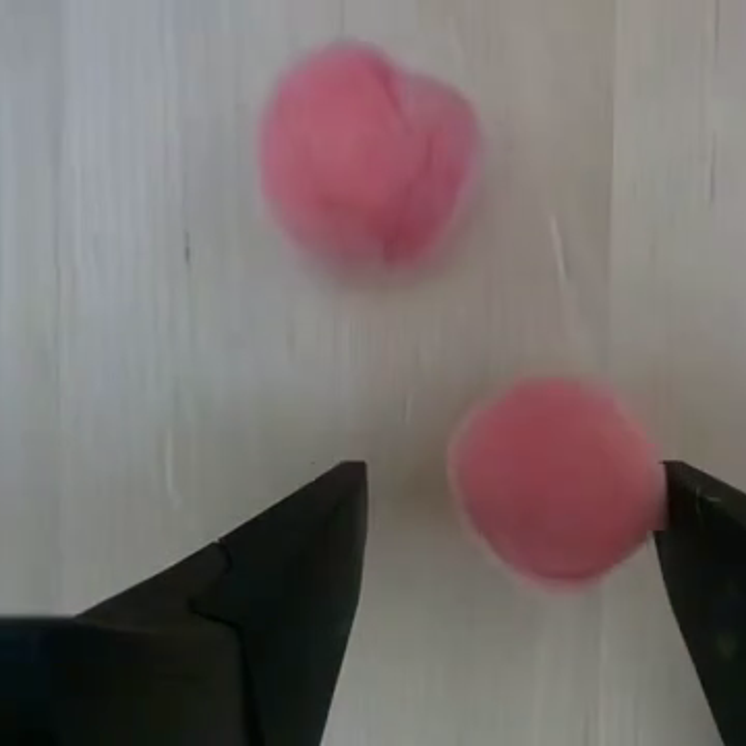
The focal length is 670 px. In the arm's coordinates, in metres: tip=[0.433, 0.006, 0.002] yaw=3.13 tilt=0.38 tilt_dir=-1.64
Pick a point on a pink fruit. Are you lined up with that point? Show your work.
Pink fruit: pixel (556, 477)
Where the gripper would land: (515, 497)
Offset right in the image ≈ 0.005 m
Offset up in the image ≈ 0.004 m
Image right, in the arm's axes = (cos(yaw), sin(yaw)) = (cos(3.13), sin(3.13)) = (-1.000, 0.012)
Image up, in the arm's axes = (-sin(yaw), cos(yaw)) = (-0.012, -1.000)
Move = offset right · image right + offset up · image up = 0.005 · (-1.000, 0.012) + 0.004 · (-0.012, -1.000) = (-0.005, -0.004) m
New position = tip + move = (0.433, 0.006) + (-0.005, -0.004) = (0.428, 0.002) m
Distance to move = √((-0.005)² + (-0.004)²) = 0.006 m
Lined up (within 0.02 m)? 0.006 < 0.02, so yes
